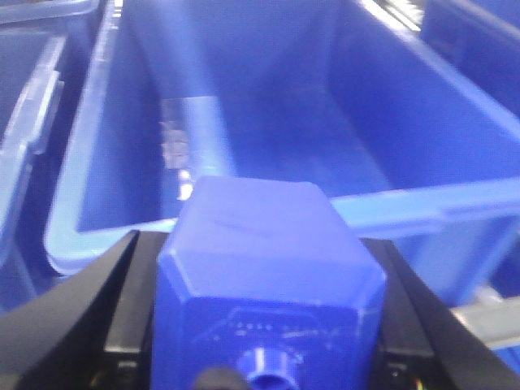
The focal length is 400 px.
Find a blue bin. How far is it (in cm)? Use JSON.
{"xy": [318, 93], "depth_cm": 70.1}
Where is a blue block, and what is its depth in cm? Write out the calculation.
Position in the image: (270, 288)
Edges: (157, 281), (383, 296)
Apparent size = √((383 - 157)² + (296 - 281)²) = 226 px
Actual size ≈ 4.1 cm
Distance from the camera = focal length × actual size / apparent size = 400 × 4.1 / 226 = 7.3 cm
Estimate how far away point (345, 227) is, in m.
0.095
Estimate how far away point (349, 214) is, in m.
0.257
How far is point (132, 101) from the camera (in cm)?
49.9
